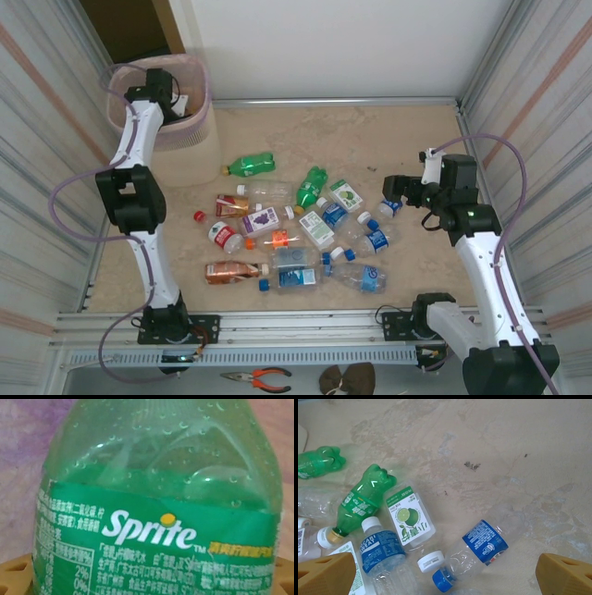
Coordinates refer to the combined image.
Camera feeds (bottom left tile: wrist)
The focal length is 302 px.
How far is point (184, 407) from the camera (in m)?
0.063
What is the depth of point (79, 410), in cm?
7.1
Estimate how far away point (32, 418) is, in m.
0.214
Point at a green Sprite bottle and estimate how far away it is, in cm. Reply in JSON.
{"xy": [157, 464], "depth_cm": 5.8}
